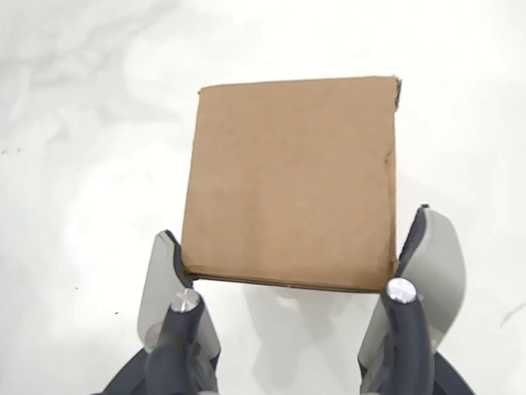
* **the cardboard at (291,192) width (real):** 74 millimetres
